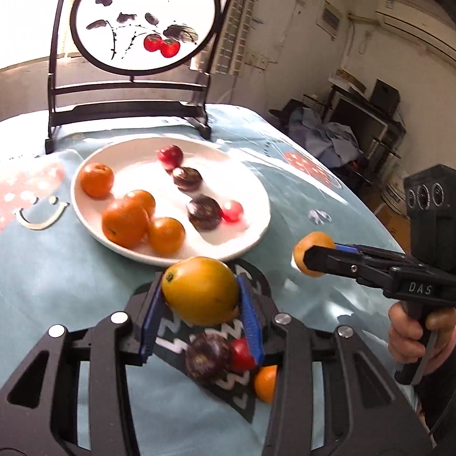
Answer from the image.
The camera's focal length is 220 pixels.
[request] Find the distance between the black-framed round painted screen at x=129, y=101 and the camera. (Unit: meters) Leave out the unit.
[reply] 0.399
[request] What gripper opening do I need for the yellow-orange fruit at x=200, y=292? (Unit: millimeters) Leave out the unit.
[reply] 36
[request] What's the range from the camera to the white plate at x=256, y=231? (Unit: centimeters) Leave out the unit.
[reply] 23.6
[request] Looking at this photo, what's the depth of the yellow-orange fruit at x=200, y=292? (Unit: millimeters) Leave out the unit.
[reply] 96
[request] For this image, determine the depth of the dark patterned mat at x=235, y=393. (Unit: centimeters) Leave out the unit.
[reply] 13.8
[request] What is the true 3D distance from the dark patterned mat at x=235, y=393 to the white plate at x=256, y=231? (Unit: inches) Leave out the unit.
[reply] 6.7
